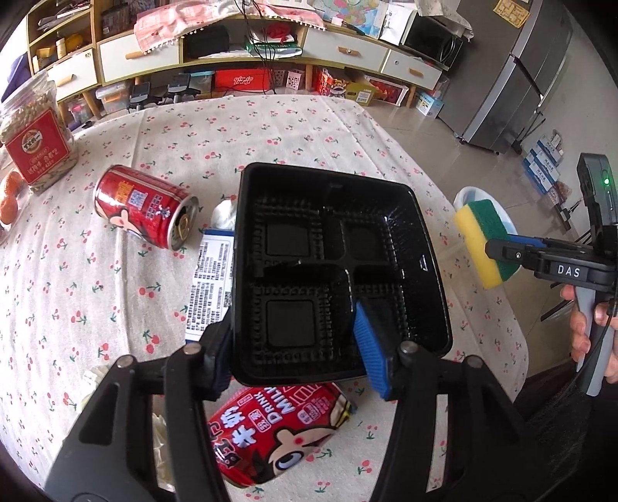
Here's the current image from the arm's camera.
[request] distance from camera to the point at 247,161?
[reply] Approx. 0.248 meters.
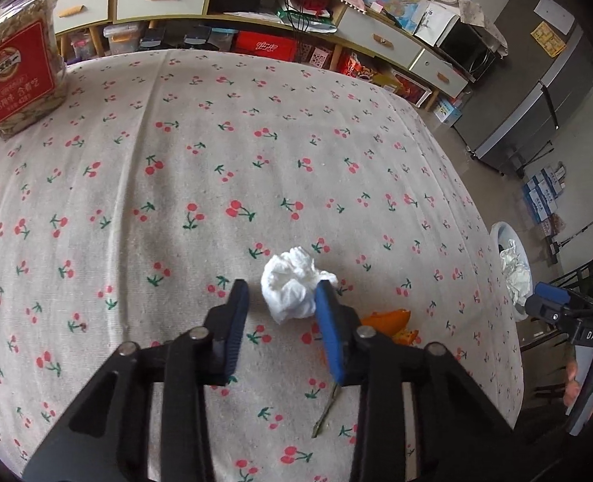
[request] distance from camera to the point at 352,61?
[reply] Approx. 0.885 meters.
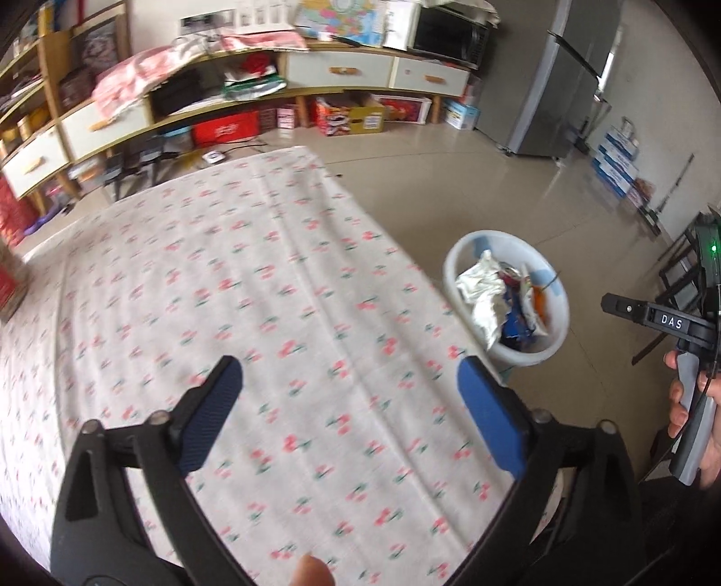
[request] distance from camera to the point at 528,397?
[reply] Approx. 0.513 meters.
